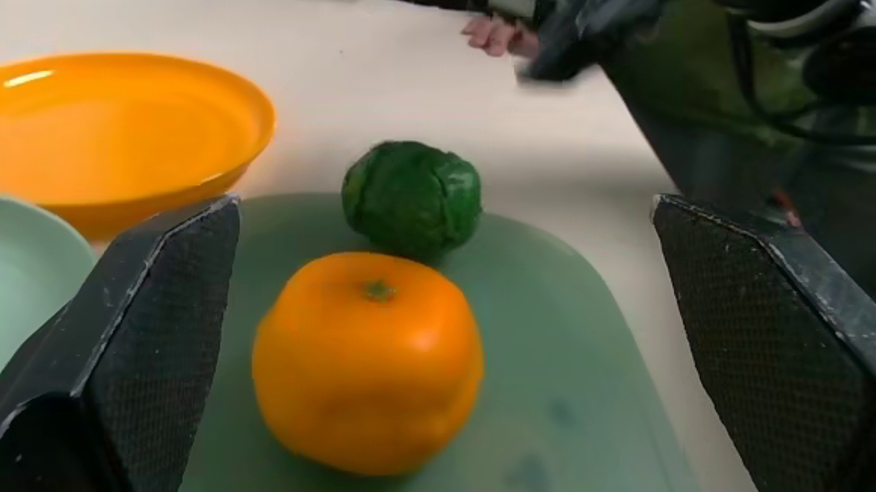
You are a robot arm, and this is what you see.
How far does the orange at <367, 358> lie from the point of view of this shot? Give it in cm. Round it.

16 cm

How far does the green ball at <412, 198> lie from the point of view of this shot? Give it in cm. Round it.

26 cm

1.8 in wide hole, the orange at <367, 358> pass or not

no

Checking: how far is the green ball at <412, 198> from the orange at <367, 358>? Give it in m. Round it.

0.10 m

